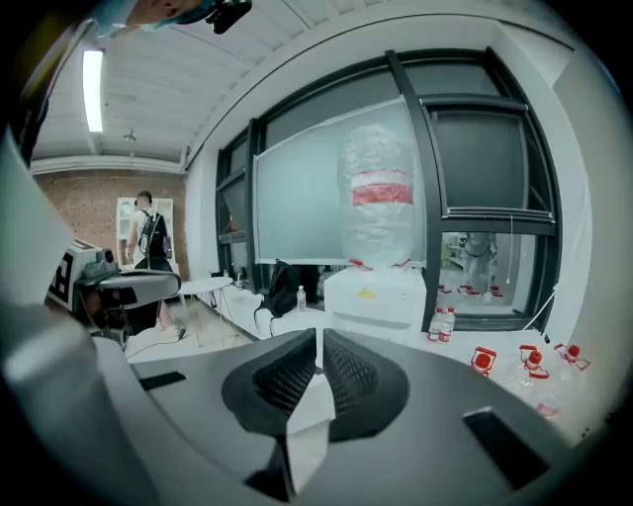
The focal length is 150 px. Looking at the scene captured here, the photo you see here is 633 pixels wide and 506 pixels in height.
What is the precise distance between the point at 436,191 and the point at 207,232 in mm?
2917

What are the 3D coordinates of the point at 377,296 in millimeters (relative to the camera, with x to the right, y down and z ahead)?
(167, 122, 404)

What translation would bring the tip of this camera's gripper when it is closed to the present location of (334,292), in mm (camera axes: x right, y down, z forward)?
(58, 71, 373)

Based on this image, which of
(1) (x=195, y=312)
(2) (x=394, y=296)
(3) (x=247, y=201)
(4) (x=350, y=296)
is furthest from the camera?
(1) (x=195, y=312)

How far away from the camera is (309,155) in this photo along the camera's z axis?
1266mm

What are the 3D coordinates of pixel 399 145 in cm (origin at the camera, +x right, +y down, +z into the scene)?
(23.6, -32.2, 35.2)

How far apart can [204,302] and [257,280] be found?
60.01 inches

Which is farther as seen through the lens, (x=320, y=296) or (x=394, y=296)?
(x=320, y=296)

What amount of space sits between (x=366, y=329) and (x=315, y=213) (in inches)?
41.71

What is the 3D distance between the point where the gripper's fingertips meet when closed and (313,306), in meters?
1.301

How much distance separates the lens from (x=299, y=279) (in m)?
1.342

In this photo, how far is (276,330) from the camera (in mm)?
1186

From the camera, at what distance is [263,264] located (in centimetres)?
179.5

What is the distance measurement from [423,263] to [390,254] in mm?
671

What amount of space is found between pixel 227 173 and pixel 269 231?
1.575m

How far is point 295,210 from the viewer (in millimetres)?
1423

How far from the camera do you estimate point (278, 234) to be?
5.172ft

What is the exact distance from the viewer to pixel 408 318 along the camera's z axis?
361 millimetres

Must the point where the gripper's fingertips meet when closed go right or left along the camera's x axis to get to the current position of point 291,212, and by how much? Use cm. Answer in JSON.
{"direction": "left", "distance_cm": 27.4}

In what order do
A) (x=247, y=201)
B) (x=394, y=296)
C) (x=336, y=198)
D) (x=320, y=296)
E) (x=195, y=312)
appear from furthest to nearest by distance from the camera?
(x=195, y=312) → (x=247, y=201) → (x=320, y=296) → (x=336, y=198) → (x=394, y=296)

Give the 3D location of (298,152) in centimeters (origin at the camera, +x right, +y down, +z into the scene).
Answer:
(-21.3, -103.5, 133.2)

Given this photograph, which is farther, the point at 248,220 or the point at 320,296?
the point at 248,220

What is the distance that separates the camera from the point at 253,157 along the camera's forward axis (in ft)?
5.431

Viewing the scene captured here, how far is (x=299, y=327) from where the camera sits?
1.052 meters

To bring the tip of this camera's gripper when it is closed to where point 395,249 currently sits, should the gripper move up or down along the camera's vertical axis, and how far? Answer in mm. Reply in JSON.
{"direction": "up", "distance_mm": 68}

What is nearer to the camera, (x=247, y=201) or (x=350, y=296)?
(x=350, y=296)

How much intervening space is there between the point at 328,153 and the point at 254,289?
1690mm
